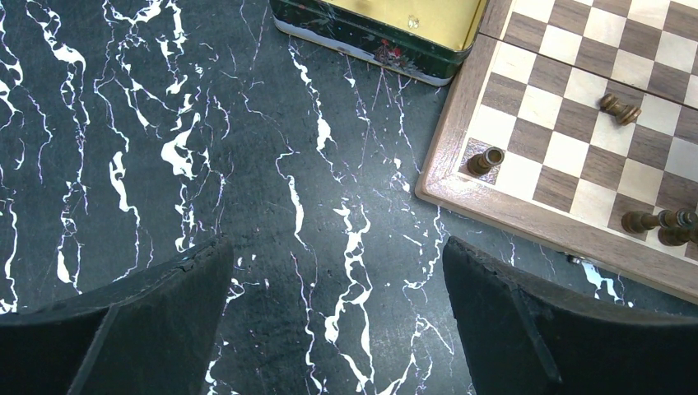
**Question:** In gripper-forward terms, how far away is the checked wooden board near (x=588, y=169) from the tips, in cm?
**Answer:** 11.5

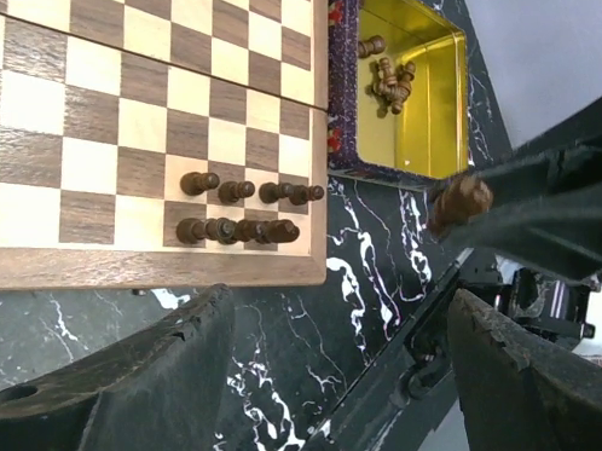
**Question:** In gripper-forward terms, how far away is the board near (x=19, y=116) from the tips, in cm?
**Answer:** 14.1

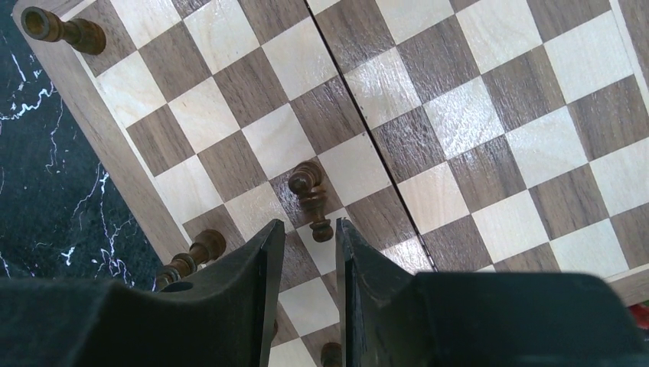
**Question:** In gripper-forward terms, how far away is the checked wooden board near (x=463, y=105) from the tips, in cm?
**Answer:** 4.9

